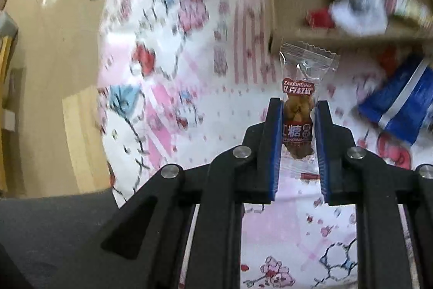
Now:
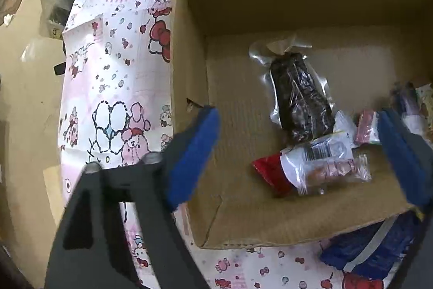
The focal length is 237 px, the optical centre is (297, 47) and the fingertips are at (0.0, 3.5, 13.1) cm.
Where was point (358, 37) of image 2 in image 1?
out of view
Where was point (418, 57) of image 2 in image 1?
out of view
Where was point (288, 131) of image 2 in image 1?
out of view
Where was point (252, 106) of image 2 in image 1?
out of view
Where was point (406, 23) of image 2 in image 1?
out of view
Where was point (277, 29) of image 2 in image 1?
out of view
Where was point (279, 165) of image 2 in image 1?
[327, 13]
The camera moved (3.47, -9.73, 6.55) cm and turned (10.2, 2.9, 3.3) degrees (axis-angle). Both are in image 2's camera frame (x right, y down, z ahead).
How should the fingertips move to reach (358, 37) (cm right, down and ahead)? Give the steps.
Match in image 1: out of view, so can't triangulate
Depth by eye ≈ 27.5 cm
Right of the camera = (x − centre x) × depth / focal length = (358 − 297) × 27.5 / 237 = 7.1 cm
Down from the camera = (y − centre y) × depth / focal length = (37 − 47) × 27.5 / 237 = -1.2 cm
From the fingertips = (right, down, depth) − fingertips = (7.1, -1.2, 27.5) − (0.0, 3.5, 13.1) = (7.1, -4.7, 14.4) cm
Would the fingertips close on that exact spot? no
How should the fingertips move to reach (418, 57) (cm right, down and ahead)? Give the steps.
Match in image 1: out of view, so can't triangulate
Depth by eye ≈ 28.0 cm
Right of the camera ≈ 15.7 cm
Down from the camera ≈ 1.3 cm
From the fingertips = (right, down, depth) − fingertips = (15.7, 1.3, 28.0) − (0.0, 3.5, 13.1) = (15.7, -2.2, 14.9) cm
Would the fingertips close on that exact spot? no
